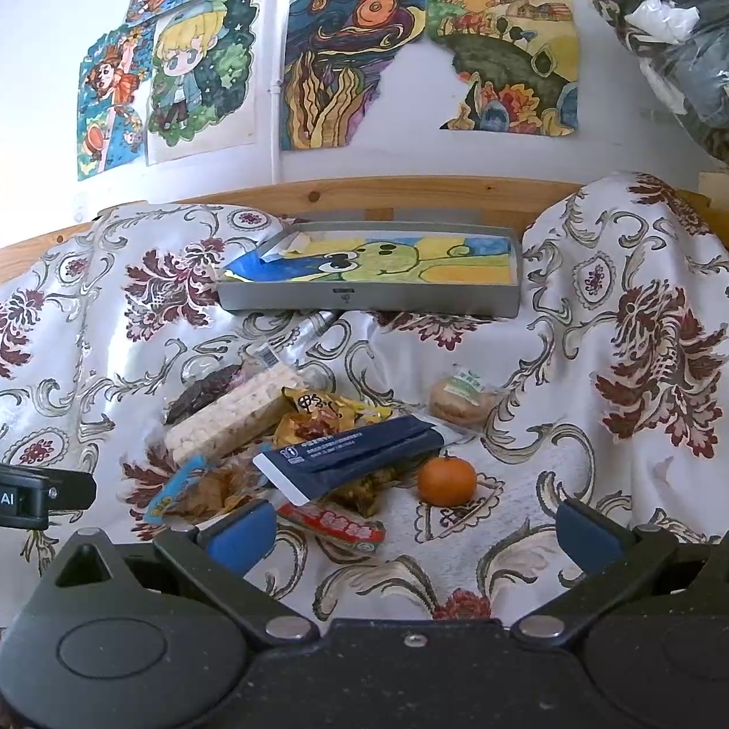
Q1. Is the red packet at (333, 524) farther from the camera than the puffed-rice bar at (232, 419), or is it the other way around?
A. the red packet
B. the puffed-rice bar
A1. B.

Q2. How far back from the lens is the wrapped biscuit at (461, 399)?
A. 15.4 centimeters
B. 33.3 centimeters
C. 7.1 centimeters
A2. B.

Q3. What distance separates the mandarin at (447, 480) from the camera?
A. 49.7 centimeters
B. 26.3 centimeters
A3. B.

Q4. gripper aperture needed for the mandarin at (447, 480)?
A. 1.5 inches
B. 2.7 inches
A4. A.

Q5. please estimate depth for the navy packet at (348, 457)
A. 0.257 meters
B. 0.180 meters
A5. A.

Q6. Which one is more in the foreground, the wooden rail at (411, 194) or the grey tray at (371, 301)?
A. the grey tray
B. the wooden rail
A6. A.

